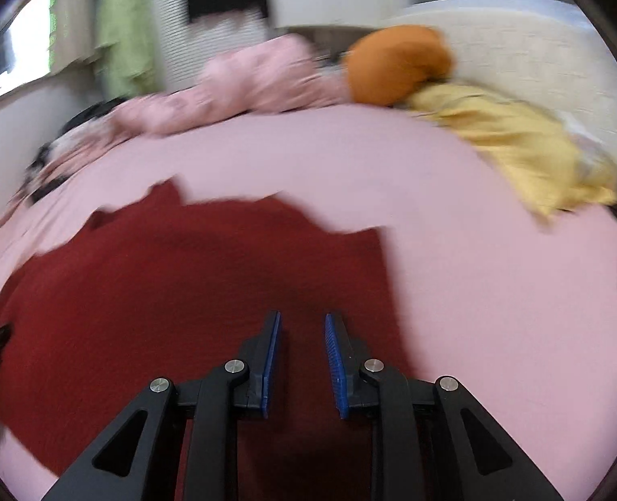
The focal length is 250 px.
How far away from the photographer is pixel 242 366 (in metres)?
0.074

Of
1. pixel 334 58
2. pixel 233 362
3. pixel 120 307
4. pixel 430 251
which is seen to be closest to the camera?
pixel 233 362

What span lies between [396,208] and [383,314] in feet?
0.449

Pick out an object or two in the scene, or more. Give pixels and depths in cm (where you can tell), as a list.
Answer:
- orange cushion (400, 62): 47.1 cm
- yellow cloth (517, 143)
- pink bedsheet (484, 288): 15.1 cm

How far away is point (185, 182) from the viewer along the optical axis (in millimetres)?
327

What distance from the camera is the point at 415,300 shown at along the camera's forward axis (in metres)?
0.153

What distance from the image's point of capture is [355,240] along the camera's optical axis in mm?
169

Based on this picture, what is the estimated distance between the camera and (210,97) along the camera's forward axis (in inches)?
23.13

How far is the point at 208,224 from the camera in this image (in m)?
0.176

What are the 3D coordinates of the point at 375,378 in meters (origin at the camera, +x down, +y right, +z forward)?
(0.040, 0.021, 0.069)

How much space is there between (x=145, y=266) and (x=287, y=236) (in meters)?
0.105

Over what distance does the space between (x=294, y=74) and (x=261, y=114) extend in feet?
0.474

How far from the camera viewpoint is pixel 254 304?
128 mm

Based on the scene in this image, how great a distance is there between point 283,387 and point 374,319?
0.058 meters

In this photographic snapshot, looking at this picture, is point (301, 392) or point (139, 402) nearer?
point (139, 402)

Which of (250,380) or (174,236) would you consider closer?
(250,380)

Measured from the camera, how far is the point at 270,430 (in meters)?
0.084

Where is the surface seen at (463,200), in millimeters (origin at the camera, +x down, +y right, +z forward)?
(-57, 174, 237)
